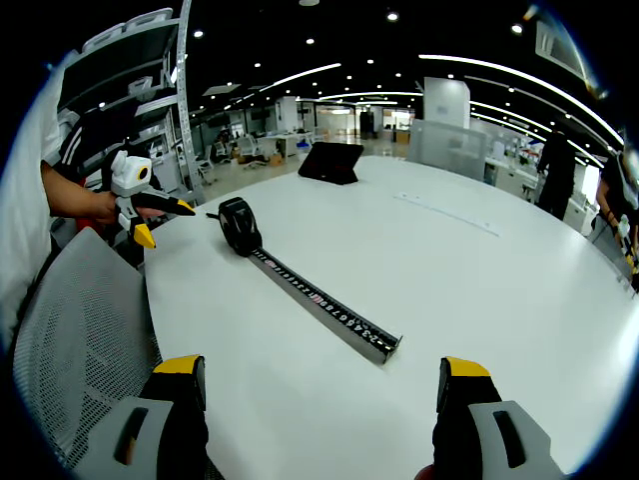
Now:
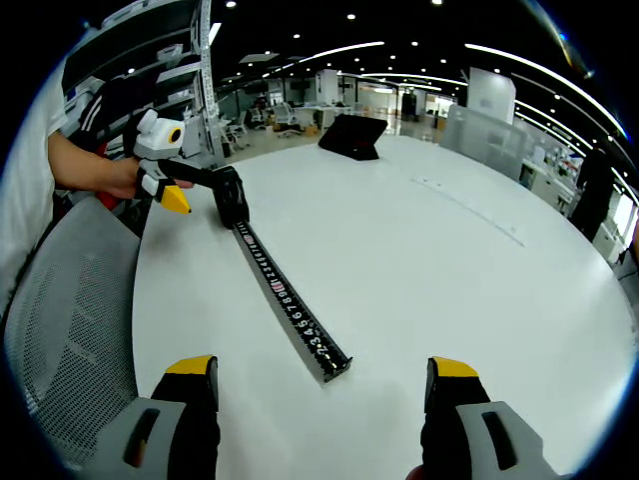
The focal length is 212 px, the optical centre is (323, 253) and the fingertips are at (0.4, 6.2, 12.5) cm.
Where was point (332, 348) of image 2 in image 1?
[382, 335]
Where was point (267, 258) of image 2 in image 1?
[295, 277]
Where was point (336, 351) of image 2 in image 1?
[386, 336]
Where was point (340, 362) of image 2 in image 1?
[392, 343]
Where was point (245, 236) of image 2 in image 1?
[265, 261]
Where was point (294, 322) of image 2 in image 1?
[343, 323]
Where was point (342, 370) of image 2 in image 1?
[394, 350]
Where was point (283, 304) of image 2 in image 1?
[327, 311]
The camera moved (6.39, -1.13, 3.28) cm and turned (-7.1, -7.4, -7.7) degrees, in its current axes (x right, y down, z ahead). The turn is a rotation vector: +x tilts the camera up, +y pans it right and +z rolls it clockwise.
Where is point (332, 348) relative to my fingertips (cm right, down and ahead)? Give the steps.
Same point in image 1: (382, 335)
Lens distortion: small
Corrected for the turn = (382, 335) rotated by (7.1, 7.4, 7.7) degrees = (399, 318)
Shift in x = 399 − 332 = 67 px
Pixels from centre = 399 − 323 = 76 px
Depth = (focal length × move right − pixels from centre × move ahead) / shift = (212 × 6.39 − 76 × 3.28) / 67 = (1354.68 − 249.28) / 67 = 1105.4 / 67 = 16.5 cm
Right of the camera ≈ 0.8 cm
Down from the camera ≈ 7.9 cm
Offset = (right, down, depth) − fingertips = (0.8, 7.9, 16.5) − (0.4, 6.2, 12.5) = (0.4, 1.7, 4.0) cm
Between the fingers? no
